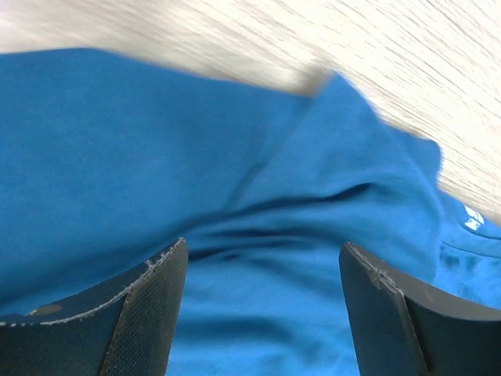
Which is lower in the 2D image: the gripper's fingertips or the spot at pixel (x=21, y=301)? the spot at pixel (x=21, y=301)
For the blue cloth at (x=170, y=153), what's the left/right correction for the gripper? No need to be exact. 2 inches left
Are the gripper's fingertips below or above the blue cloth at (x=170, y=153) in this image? below
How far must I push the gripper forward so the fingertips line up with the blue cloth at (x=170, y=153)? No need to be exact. about 2 inches
